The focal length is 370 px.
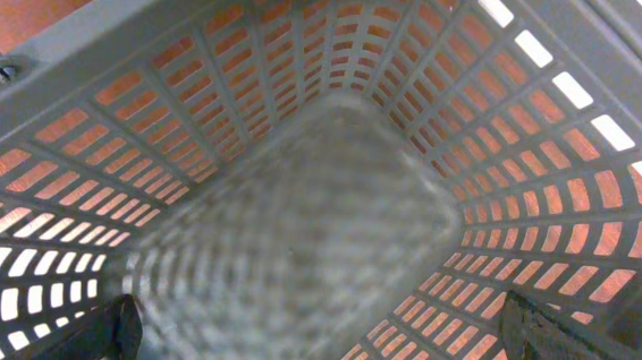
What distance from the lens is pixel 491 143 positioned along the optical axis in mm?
318

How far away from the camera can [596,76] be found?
21.0cm

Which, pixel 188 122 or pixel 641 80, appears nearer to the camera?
pixel 641 80

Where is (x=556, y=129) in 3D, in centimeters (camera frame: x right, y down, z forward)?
(16.4, -3.5, 25.4)

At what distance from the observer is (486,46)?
0.854 feet

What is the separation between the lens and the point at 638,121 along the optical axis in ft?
0.68

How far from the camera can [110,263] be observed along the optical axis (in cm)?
37.9

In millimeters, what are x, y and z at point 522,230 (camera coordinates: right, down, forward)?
(174, 44, 314)

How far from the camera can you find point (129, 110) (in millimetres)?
240

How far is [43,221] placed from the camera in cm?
28.1

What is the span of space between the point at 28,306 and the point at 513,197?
1.437 ft

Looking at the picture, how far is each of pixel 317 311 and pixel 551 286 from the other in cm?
22.6

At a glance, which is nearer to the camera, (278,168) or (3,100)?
(3,100)

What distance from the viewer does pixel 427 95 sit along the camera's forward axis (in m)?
0.35

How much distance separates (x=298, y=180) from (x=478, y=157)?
7.39 inches

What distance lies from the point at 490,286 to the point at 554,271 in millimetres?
53

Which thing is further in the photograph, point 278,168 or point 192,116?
point 278,168

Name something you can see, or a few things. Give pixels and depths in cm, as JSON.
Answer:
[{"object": "grey basket", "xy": [298, 205], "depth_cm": 41.0}]
